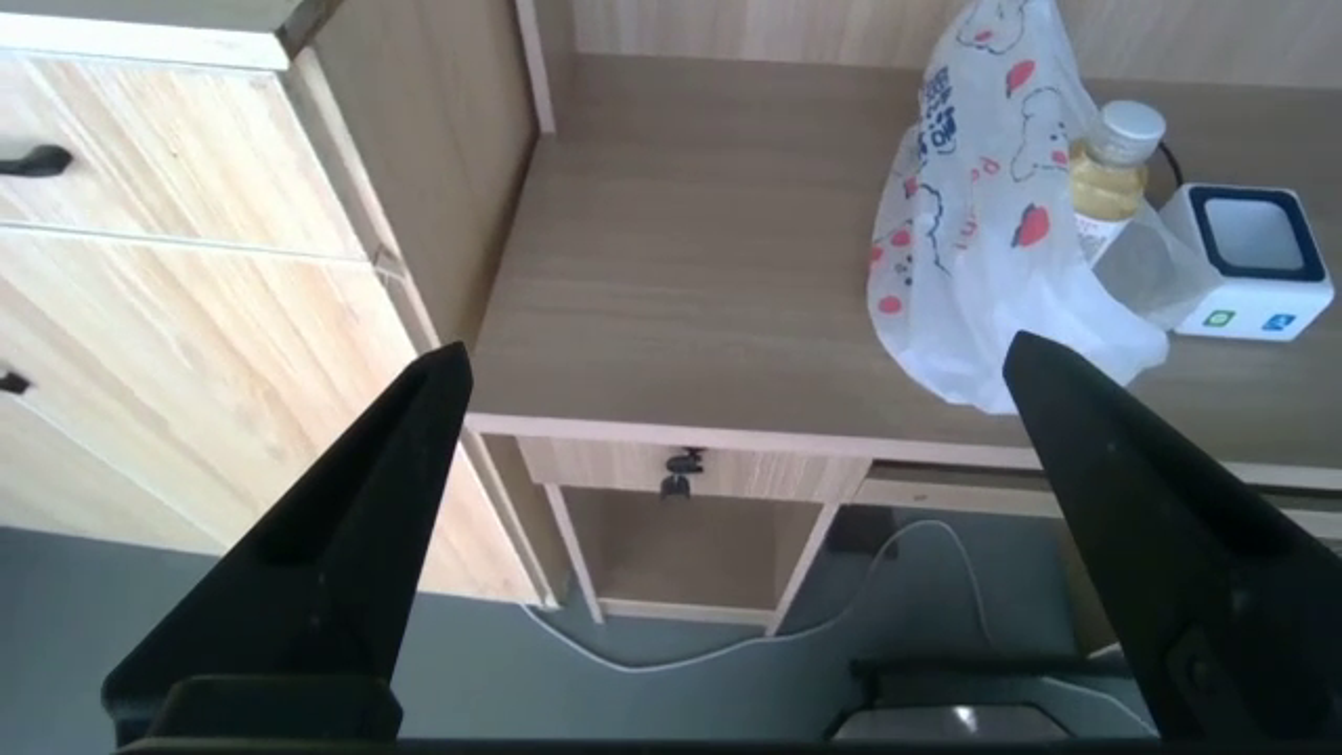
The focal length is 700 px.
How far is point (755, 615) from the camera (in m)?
1.046
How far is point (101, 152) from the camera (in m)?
0.392
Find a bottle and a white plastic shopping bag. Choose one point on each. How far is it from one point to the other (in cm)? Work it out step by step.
Bottle: pixel (1112, 154), depth ≈ 42.9 cm
White plastic shopping bag: pixel (980, 271), depth ≈ 47.0 cm
Difference in the image plane ≈ 9.4 cm
Depth difference = 47.0 - 42.9 = 4.1 cm
Straight-line distance = sqrt(difference in the image plane^2 + depth difference^2) = sqrt(9.4^2 + 4.1^2) = 10.3 cm
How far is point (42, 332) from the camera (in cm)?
56.9
